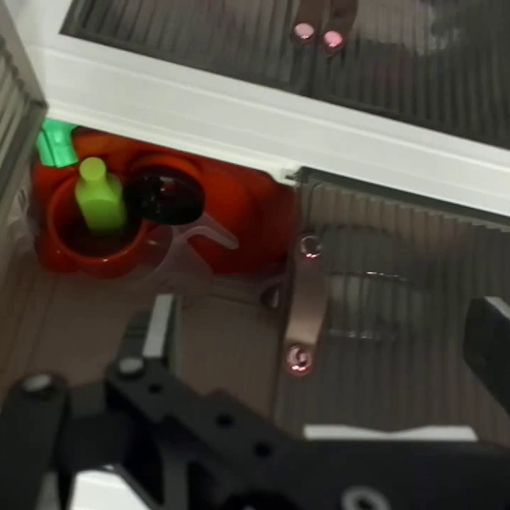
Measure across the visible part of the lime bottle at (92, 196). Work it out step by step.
True size ≈ 4.2 cm
Opposite edges: (75, 199), (122, 192)
Size in pixels = √((122 − 75)² + (199 − 192)²) = 48 px
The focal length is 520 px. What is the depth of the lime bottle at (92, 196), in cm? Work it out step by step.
Depth = focal length × true size / size in pixels = 520 × 4.2 / 48 = 45.5 cm
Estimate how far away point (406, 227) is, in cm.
38.1
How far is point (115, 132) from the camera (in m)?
0.38
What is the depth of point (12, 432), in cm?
9.2
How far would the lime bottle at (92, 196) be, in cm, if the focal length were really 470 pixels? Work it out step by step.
Depth = focal length × true size / size in pixels = 470 × 4.2 / 48 = 41.1 cm
